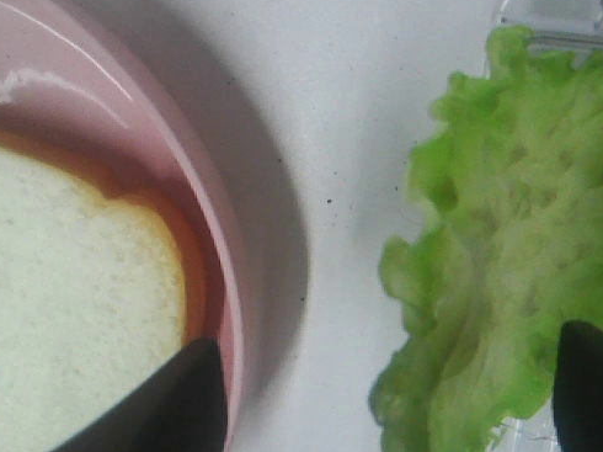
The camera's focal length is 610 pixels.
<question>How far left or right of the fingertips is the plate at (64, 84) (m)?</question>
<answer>0.089 m left</answer>
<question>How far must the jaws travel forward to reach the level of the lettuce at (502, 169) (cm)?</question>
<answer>2.9 cm</answer>
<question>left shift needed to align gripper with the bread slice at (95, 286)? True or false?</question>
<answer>True</answer>
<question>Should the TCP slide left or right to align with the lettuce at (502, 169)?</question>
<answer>Right</answer>
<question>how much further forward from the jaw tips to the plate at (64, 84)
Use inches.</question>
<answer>3.2 in</answer>
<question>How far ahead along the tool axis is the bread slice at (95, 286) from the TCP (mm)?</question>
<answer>55 mm</answer>
